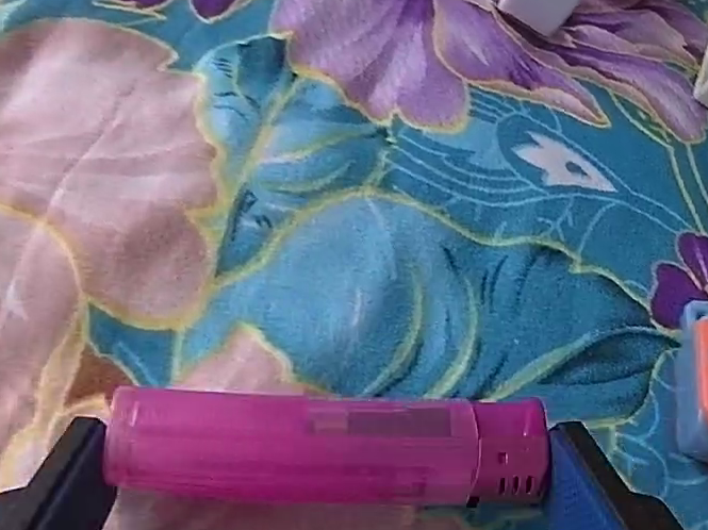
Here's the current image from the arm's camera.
<question>Does the right half of the photo contain more or less of the floral cloth at 151,77 than the left half?</question>
<answer>less</answer>
<question>If I pad the canvas so the pink lighter at 241,447 ends up centred, which side needs the extra padding, right or left?</question>
<answer>left</answer>
<question>Which image half, right or left, should the arm drop a lid in so it is on the other side from the part of the floral cloth at 151,77?</question>
<answer>right</answer>
